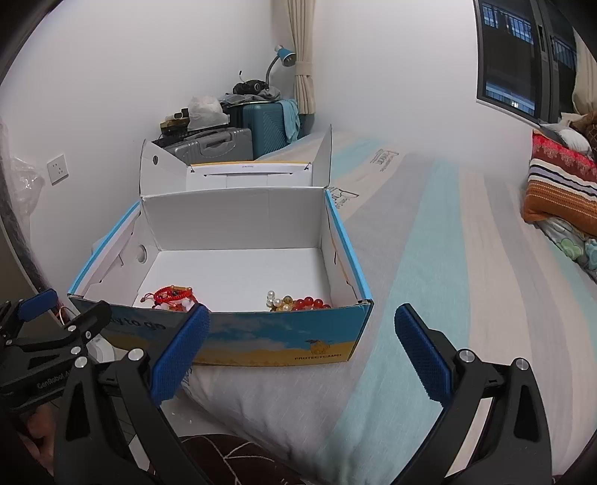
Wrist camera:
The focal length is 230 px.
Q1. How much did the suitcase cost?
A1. I can't tell the suitcase's price from the photo.

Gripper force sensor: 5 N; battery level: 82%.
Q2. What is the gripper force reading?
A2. The gripper force reading is 5 N.

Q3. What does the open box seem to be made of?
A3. It seems to be made of cardboard.

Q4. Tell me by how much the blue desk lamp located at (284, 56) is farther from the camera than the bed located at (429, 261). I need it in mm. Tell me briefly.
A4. Roughly 607 mm.

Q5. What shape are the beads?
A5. The beads are round.

